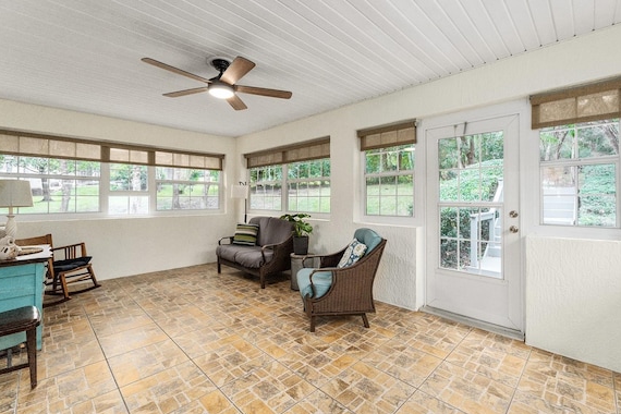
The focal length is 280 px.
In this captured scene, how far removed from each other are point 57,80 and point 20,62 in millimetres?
415

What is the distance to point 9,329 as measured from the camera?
1.99m

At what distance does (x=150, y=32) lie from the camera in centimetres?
224

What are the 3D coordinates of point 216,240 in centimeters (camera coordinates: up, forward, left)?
(-68, 606, 197)

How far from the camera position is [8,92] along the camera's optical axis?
12.0ft

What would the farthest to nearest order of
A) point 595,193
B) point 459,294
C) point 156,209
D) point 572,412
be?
1. point 156,209
2. point 459,294
3. point 595,193
4. point 572,412

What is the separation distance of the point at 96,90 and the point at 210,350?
337cm

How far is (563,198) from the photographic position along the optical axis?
2492 mm

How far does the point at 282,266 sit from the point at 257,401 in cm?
265

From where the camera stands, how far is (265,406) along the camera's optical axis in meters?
1.88

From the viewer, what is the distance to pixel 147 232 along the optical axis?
5.18m

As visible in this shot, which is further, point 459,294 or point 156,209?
point 156,209

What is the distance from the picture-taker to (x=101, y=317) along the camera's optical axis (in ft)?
10.8

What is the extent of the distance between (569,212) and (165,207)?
600 cm

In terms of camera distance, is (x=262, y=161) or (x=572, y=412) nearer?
(x=572, y=412)

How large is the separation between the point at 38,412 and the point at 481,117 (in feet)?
14.1

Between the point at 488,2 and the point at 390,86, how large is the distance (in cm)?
153

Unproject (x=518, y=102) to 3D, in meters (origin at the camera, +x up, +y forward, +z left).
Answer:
(1.04, 2.70, -2.07)

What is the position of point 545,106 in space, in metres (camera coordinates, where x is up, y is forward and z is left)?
(0.93, 2.49, -2.16)

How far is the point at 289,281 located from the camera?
4700 mm

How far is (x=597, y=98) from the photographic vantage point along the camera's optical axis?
2.24 m

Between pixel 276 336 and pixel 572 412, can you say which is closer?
pixel 572 412

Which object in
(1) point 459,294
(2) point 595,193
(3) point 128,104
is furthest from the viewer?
(3) point 128,104
